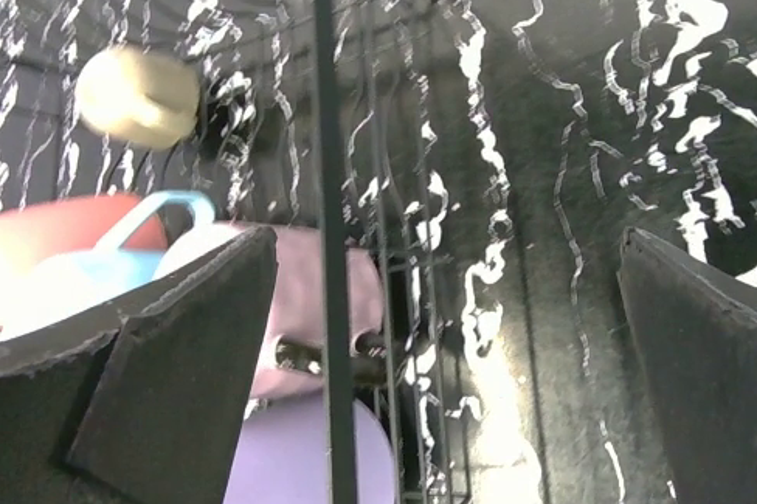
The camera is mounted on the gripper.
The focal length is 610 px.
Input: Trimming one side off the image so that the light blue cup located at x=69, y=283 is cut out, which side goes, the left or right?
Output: Left.
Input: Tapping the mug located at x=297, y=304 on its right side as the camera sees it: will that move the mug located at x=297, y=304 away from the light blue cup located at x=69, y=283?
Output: No.
